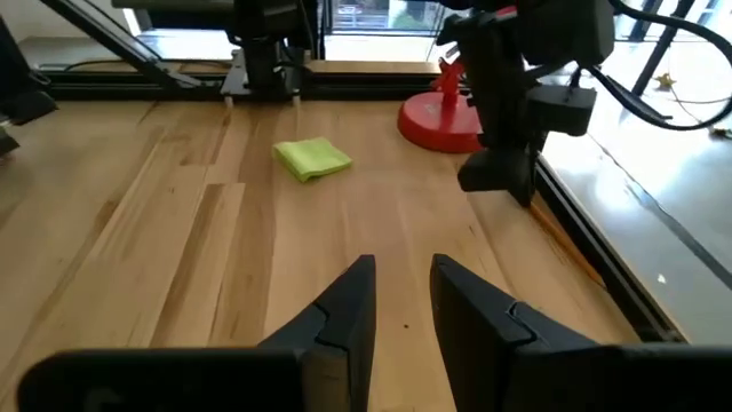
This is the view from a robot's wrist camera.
Query: Which one is farther, camera-wise: pixel (252, 28) or pixel (670, 40)? Reply in plain English.
Result: It's pixel (670, 40).
Query: Which one is farther, camera-wise: pixel (508, 54) or pixel (363, 29)? Reply in plain English.
Result: It's pixel (363, 29).
Query: Which one is farther, camera-wise: pixel (126, 346) or pixel (454, 358)? Reply in plain English.
Result: It's pixel (126, 346).
Query: What's the straight distance from pixel (363, 29) over to pixel (13, 372) in inches? Reply in plain English.
Result: 138.7 inches or so.
Query: Q: distance between pixel (252, 28) and pixel (508, 54) in inches? Reply in plain English.
Result: About 14.5 inches, straight-line.
